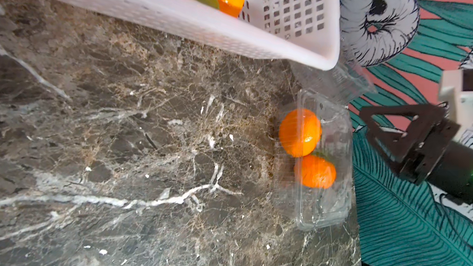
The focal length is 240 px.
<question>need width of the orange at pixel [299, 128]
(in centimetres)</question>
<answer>5.7 cm wide.</answer>
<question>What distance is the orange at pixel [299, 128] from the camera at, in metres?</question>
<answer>Approximately 0.331 m.</answer>
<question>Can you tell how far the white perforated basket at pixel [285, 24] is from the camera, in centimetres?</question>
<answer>Depth: 30.4 cm.</answer>
